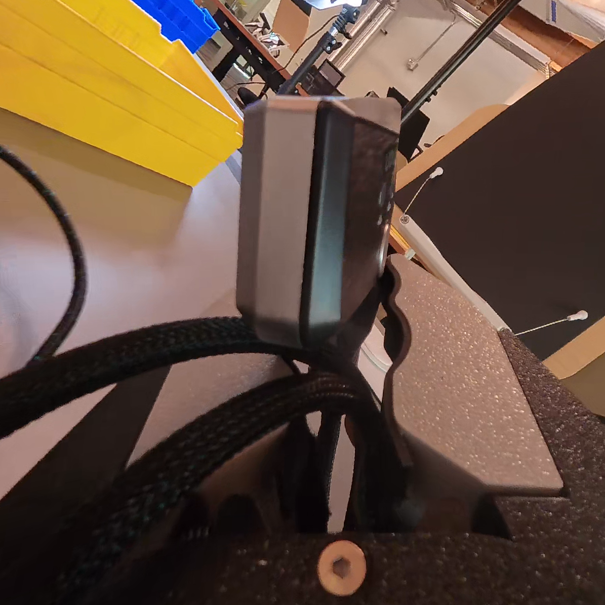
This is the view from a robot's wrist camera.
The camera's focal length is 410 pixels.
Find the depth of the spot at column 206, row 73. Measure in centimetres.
That's 54.1 cm.

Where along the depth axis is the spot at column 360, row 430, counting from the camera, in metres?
Roughly 0.084 m from the viewpoint.

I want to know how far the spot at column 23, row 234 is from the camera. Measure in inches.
Depth: 10.9 in.

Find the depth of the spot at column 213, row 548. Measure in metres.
0.055 m, roughly.

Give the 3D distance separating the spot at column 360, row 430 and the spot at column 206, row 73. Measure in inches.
Around 22.8 in, point to point.

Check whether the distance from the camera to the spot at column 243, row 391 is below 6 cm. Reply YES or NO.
NO

